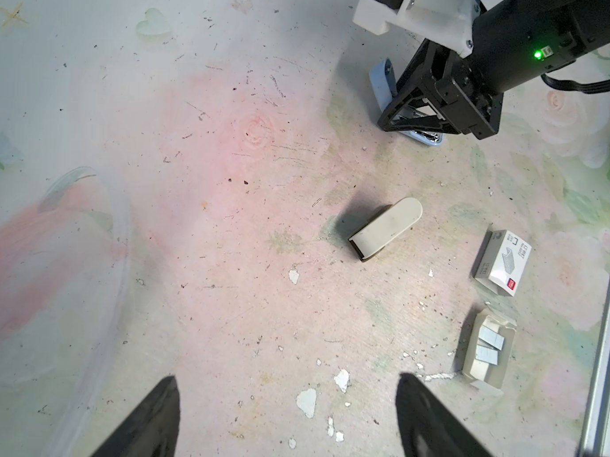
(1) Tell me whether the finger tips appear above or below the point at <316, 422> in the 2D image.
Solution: above
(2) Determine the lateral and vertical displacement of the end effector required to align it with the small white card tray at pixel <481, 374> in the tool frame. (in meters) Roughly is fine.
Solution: right: 0.18 m and down: 0.16 m
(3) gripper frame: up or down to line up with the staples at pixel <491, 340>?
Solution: down
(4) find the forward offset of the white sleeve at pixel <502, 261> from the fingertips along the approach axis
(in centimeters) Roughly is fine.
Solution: approx. 18 cm
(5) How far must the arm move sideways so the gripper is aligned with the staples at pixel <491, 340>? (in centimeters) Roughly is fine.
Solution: right: 20 cm
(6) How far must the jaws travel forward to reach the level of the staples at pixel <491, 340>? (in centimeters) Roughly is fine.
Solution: approx. 14 cm
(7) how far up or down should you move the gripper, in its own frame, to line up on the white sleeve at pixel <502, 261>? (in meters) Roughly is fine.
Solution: down: 0.08 m
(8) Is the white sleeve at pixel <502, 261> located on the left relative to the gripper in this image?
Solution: no
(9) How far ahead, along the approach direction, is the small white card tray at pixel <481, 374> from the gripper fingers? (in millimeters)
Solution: approx. 119 mm
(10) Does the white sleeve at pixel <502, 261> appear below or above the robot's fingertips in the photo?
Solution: above
